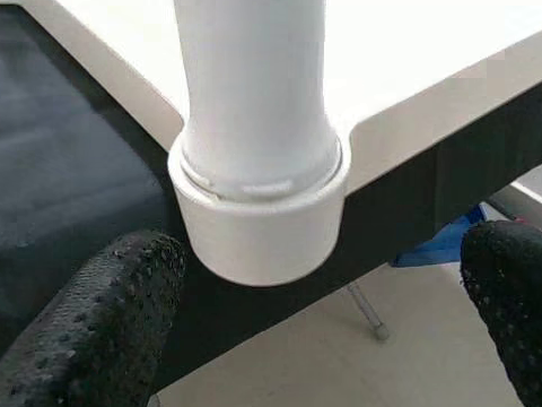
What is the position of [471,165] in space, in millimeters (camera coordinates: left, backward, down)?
(-129, -291, -24)

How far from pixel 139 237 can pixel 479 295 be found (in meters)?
0.07

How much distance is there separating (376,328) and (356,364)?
0.08 metres

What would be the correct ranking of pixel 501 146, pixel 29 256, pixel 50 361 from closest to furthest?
pixel 50 361, pixel 29 256, pixel 501 146

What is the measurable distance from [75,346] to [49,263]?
0.14 meters

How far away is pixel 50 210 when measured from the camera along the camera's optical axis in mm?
188

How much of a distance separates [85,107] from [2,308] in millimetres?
110

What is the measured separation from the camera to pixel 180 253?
0.10 m

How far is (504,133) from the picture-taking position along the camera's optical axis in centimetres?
28.8

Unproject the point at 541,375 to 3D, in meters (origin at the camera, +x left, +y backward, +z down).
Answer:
(-0.043, -0.071, 0.027)

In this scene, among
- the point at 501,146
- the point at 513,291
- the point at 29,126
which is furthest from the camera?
the point at 501,146

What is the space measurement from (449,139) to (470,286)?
0.18 m

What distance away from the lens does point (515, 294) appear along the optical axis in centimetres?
7.9

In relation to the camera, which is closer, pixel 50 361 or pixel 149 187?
pixel 50 361

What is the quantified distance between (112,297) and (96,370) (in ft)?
0.04

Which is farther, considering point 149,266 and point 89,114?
point 89,114

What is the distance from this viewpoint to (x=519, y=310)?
0.255 feet

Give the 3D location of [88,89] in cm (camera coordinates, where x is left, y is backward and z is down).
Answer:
(10.1, -25.9, -6.3)

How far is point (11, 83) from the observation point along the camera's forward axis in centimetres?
26.8

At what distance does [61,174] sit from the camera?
202mm

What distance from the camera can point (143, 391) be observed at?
77mm

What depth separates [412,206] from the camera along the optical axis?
0.923ft

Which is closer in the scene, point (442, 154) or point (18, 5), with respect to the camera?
point (442, 154)
